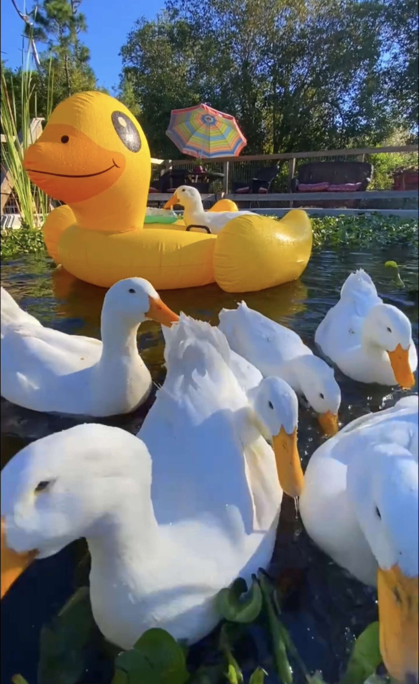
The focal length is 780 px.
**How long is it, the inflatable yellow duck float at (116,212)?**
1.60 m.

**Work out how far the inflatable yellow duck float at (116,212) is from the camera's viewpoint.**
3.92 m.

